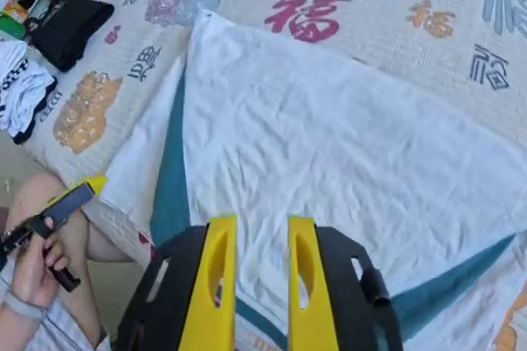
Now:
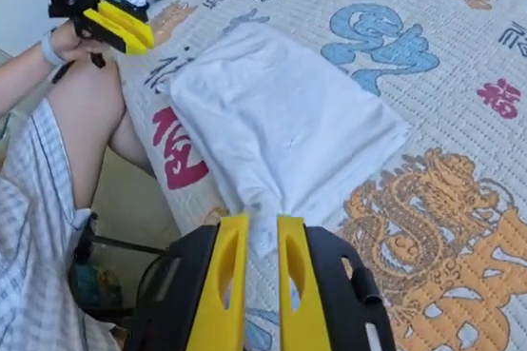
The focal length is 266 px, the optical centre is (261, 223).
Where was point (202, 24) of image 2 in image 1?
[140, 105]
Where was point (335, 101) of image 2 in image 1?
[348, 202]
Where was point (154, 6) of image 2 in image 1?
[64, 81]
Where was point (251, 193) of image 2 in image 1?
hidden
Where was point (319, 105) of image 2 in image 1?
[334, 210]
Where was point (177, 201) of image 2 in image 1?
hidden
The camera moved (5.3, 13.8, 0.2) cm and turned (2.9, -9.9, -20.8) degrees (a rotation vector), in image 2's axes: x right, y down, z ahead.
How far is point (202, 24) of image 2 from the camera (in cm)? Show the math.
In image 1: (140, 105)
Lens distortion: too large to triangulate
Estimated depth ≈ 36.5 cm
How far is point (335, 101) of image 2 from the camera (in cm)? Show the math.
In image 1: (348, 202)
Lens distortion: too large to triangulate
Estimated depth ≈ 21.9 cm
